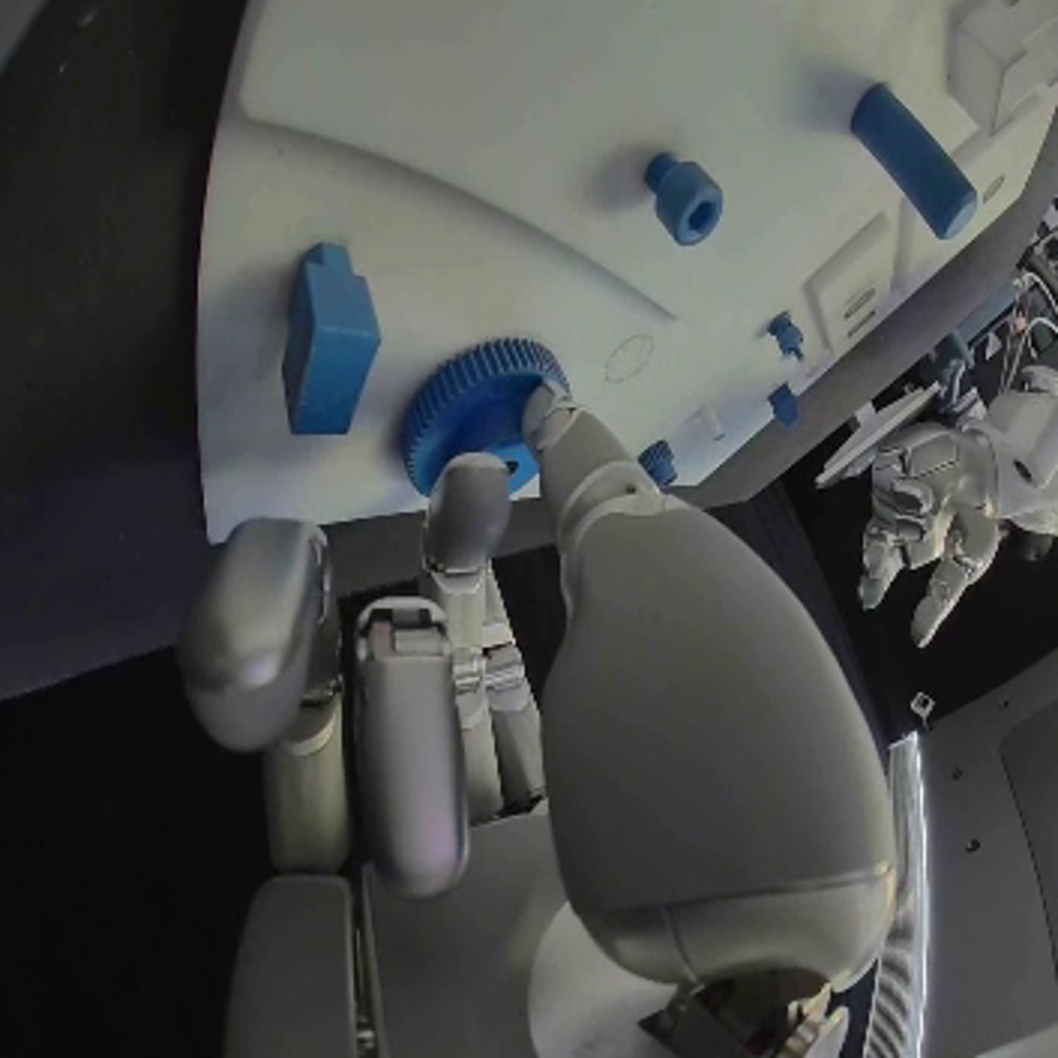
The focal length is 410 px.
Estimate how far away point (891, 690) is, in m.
2.109
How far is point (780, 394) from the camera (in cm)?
26.3
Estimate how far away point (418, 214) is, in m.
0.067
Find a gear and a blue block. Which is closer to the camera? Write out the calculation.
Gear: pixel (472, 415), depth ~ 11.2 cm
Blue block: pixel (325, 340), depth ~ 5.4 cm
Comparison: 5.4 < 11.2
Answer: blue block
